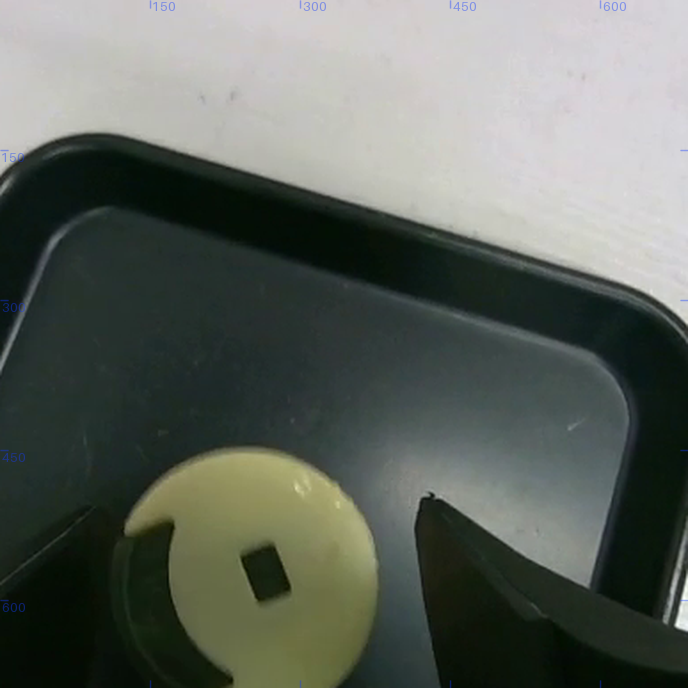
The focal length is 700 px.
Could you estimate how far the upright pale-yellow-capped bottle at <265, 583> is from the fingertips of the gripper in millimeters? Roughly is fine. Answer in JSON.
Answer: {"value_mm": 31}
